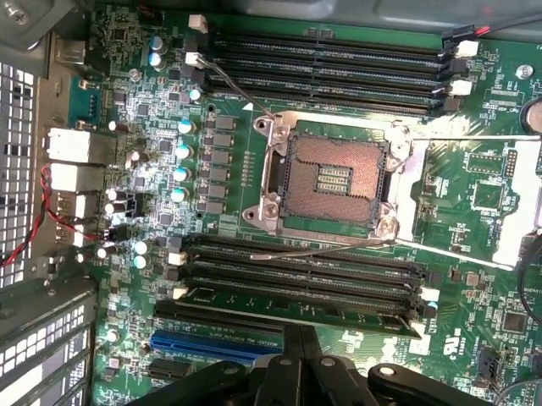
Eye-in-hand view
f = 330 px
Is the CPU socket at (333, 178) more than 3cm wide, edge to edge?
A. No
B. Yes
B

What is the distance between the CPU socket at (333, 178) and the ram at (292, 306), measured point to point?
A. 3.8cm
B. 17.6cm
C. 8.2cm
C

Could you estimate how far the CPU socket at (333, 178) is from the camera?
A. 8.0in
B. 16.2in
A

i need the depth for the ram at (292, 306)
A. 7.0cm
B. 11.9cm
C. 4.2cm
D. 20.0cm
D

